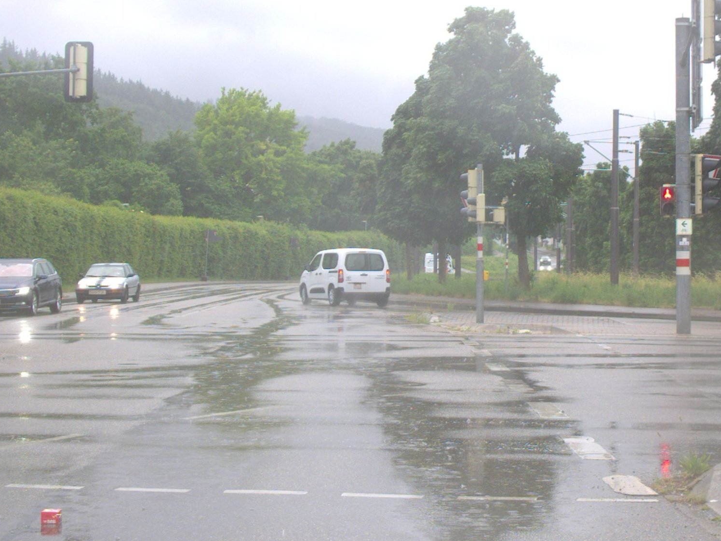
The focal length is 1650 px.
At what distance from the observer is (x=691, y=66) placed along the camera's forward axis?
3155 centimetres

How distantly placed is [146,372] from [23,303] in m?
22.3

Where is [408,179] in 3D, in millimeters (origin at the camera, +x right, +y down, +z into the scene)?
(1850, -3500, 63776)

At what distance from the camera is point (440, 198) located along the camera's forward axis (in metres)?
54.4

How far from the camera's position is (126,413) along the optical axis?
15352 millimetres

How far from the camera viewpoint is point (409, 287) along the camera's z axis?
62.3 metres

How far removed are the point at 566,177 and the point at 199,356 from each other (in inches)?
1219

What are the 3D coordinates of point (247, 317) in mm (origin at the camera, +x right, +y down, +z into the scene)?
(-2614, 1068, 38215)

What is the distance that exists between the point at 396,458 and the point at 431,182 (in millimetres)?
41699

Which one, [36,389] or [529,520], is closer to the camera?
[529,520]

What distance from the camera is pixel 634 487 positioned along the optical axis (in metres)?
10.5

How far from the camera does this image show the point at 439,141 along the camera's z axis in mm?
52748

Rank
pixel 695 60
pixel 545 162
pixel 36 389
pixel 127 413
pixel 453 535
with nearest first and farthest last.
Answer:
pixel 453 535 → pixel 127 413 → pixel 36 389 → pixel 695 60 → pixel 545 162

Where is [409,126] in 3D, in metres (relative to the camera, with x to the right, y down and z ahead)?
(1.92, -5.58, 64.28)

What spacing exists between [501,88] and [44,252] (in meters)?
22.5

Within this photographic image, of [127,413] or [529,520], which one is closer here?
[529,520]

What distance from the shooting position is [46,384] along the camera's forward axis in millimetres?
18296

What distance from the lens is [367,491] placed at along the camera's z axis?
1039 centimetres

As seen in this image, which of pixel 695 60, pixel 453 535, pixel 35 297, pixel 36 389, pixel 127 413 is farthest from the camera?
pixel 35 297

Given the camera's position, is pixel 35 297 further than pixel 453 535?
Yes

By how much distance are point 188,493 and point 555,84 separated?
44.4m

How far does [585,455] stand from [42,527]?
4.74m

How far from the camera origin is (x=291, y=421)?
14326 mm
